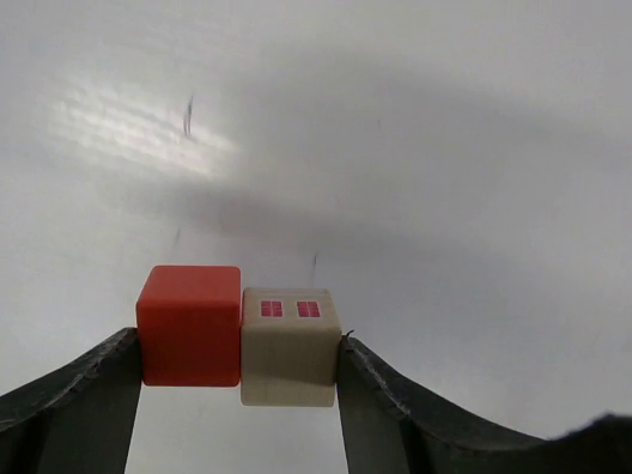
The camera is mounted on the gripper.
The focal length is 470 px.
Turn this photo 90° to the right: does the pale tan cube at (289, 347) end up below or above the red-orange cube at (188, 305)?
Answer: below
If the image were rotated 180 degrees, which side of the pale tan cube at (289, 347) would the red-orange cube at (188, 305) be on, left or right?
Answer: right
